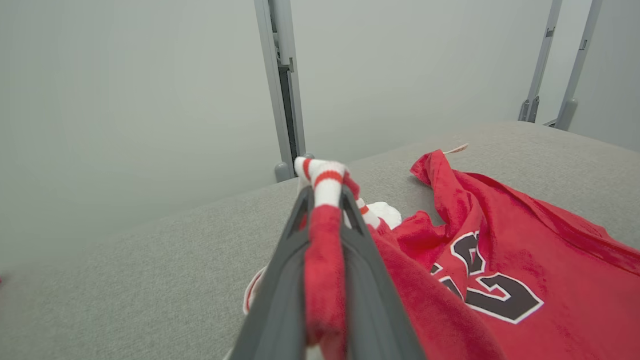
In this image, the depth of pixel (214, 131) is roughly 66 cm.
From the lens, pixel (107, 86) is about 54 cm away.
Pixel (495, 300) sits 21 cm from the camera.
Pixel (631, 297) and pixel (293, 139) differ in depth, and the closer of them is pixel (631, 297).
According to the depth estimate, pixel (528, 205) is 29 cm from the camera.
